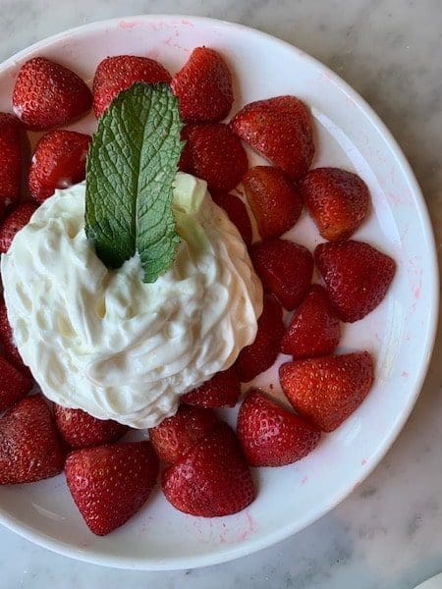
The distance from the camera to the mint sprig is 41.3 cm.
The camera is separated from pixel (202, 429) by 45.7 cm.
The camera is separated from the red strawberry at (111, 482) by 45.3 cm.
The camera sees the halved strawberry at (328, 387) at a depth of 44.8 cm.
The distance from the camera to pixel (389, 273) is 45.1 cm.
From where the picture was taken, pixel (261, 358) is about 45.6 cm away.
